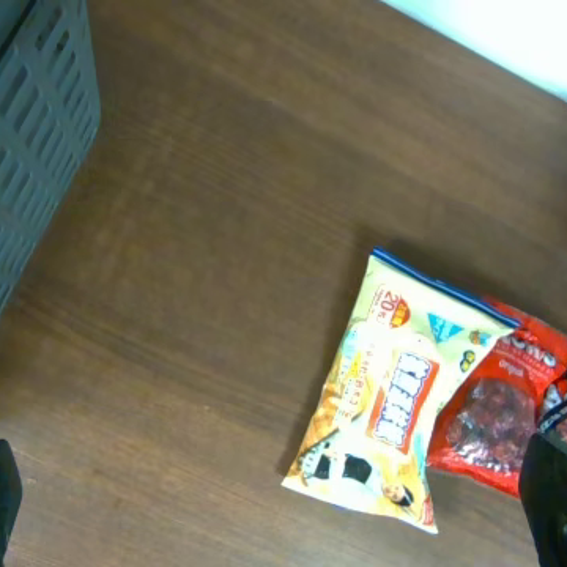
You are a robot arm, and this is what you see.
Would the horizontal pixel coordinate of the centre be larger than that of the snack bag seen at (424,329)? No.
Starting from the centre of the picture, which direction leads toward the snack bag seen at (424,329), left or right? Right.
